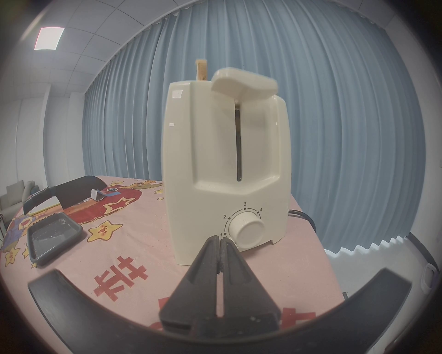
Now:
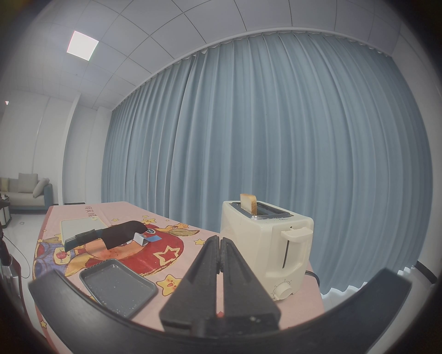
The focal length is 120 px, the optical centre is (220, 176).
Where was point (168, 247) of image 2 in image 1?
[122, 198]
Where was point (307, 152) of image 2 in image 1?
[289, 101]
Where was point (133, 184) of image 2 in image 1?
[112, 162]
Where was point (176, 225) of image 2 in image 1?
[143, 182]
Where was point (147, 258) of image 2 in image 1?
[94, 210]
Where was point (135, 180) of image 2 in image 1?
[113, 158]
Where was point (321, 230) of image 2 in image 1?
[308, 186]
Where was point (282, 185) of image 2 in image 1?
hidden
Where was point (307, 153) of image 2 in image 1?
[289, 103]
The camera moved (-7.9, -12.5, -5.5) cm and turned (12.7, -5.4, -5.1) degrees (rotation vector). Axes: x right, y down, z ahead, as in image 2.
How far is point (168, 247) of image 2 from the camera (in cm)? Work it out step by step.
Match in image 1: (122, 198)
Lens distortion: too large to triangulate
Depth by eye: about 32.1 cm
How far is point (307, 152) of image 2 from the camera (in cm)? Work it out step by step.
Match in image 1: (289, 101)
Lens distortion: too large to triangulate
Depth by eye: about 74.4 cm
